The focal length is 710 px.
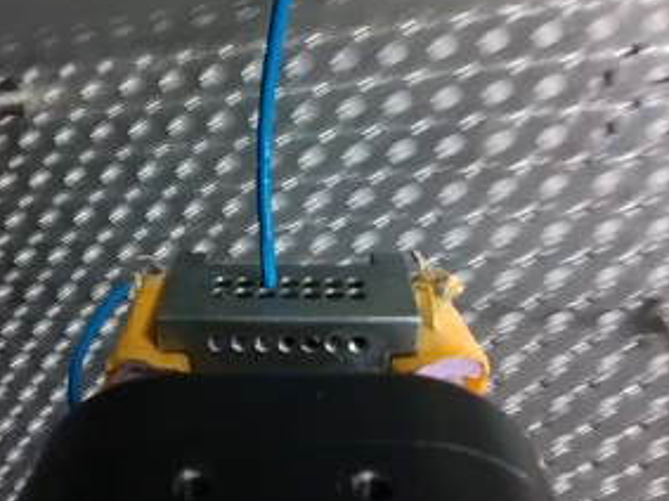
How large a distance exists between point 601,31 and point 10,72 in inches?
10.34

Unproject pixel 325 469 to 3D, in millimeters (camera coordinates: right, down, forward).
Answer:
(-1, 23, 74)

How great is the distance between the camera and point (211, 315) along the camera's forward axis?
0.118 metres

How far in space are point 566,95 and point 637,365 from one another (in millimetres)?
120

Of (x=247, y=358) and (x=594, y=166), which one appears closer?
(x=247, y=358)

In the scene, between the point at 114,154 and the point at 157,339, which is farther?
the point at 114,154

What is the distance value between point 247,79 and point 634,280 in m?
0.185

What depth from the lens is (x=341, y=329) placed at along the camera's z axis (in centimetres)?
11.8

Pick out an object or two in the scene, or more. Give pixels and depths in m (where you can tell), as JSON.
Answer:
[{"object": "grey metal connector", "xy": [284, 289], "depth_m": 0.125}, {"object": "blue cable", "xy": [268, 121]}]

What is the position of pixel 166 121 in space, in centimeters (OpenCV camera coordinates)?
(-7.8, -6.0, 32.5)

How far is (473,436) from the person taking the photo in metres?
0.080

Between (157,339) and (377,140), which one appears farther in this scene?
(377,140)

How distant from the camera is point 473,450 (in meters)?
0.078

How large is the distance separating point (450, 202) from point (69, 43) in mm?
189

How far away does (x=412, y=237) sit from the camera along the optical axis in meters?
0.318

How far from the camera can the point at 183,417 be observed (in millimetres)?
80

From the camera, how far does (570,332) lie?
31.6 cm

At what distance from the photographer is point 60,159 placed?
34.2 centimetres
